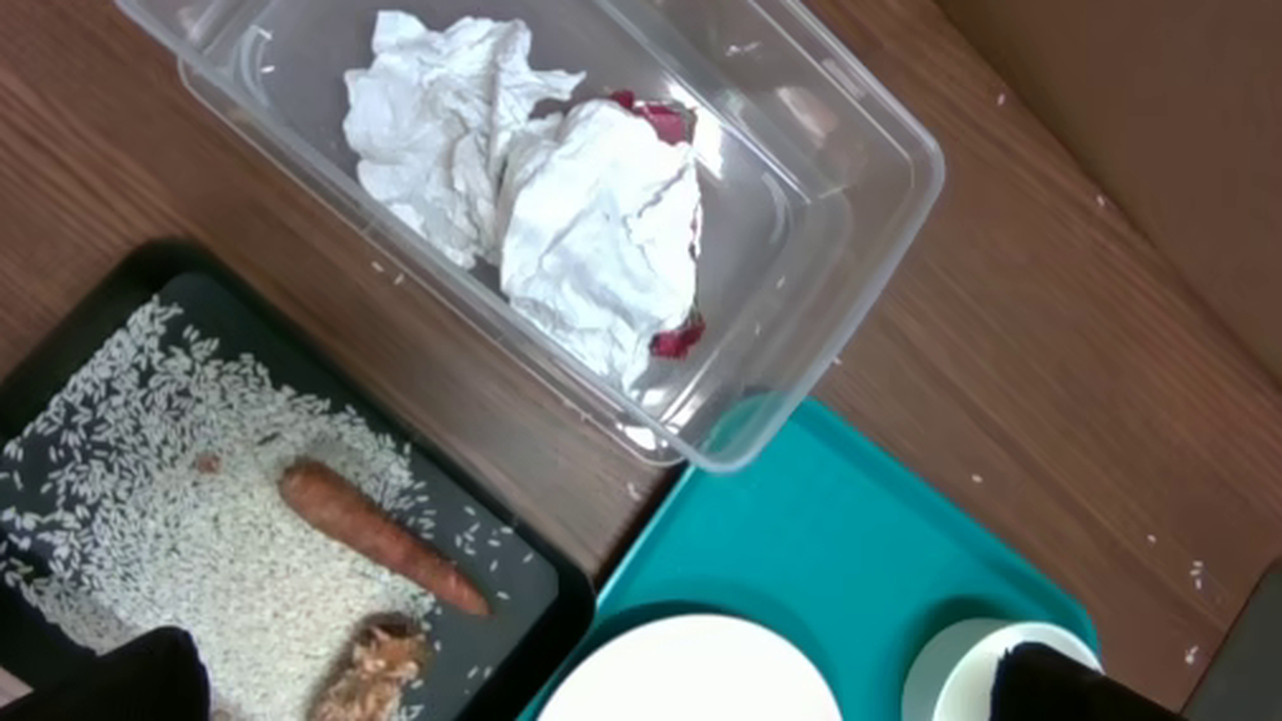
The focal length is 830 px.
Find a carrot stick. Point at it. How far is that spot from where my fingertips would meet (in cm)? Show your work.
Where the fingertips would meet: at (595, 676), depth: about 9.5 cm
Carrot stick: at (326, 498), depth: about 38.4 cm
Forward = object depth - fingertip depth = 38.4 - 9.5 = 28.9 cm
Right of the fingertips: about -12.8 cm
Down from the fingertips: about 2.0 cm
Straight-line distance = sqrt(forward^2 + right^2 + down^2) = sqrt(28.9^2 + (-12.8)^2 + 2.0^2) = 31.7 cm
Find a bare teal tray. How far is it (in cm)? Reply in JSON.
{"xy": [816, 544], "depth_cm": 47.4}
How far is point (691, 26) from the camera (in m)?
0.421
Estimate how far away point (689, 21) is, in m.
0.418
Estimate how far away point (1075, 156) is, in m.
0.515
